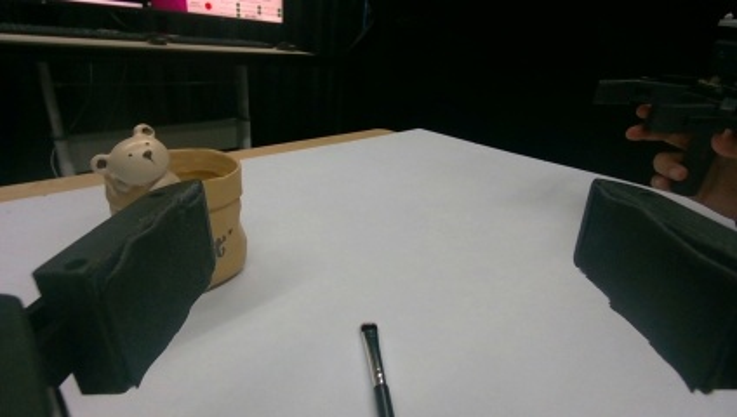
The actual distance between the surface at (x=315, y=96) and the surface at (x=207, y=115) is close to 0.86 m.
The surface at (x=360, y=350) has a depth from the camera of 0.21 m.
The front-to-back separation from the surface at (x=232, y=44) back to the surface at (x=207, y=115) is 0.42 m.
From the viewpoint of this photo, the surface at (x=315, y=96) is 2.67 m away.
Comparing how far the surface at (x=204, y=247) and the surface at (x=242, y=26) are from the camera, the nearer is the surface at (x=204, y=247).
